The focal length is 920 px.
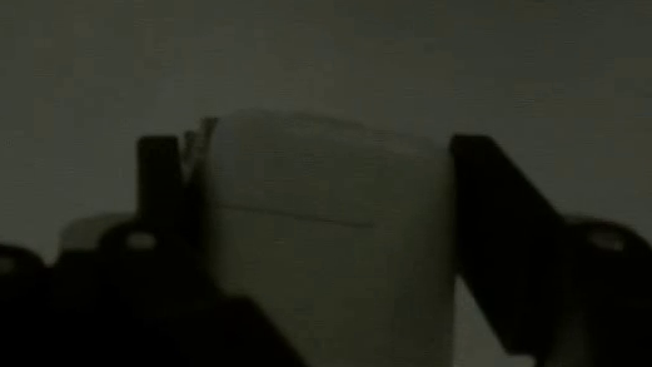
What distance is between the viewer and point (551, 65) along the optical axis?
21.8 centimetres

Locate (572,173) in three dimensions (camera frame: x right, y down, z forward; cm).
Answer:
(5.6, -0.3, 23.0)

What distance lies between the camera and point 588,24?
8.50 inches

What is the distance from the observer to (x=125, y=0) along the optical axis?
0.617 ft

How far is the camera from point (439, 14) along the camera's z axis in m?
0.206

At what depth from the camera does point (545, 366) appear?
5.47 inches

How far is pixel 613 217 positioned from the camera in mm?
237

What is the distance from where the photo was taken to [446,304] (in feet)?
0.511

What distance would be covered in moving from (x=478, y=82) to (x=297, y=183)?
0.263ft

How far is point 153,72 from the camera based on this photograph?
19.5cm

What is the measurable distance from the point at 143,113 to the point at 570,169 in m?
0.101

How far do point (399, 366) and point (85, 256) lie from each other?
0.176 feet

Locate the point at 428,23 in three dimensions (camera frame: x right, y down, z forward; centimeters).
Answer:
(2.2, -3.5, 20.7)

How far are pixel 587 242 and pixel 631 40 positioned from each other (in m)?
0.099

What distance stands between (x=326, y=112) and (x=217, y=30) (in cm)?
3.1

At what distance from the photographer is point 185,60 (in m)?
0.196

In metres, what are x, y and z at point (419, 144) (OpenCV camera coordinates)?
(0.015, -0.007, 0.157)
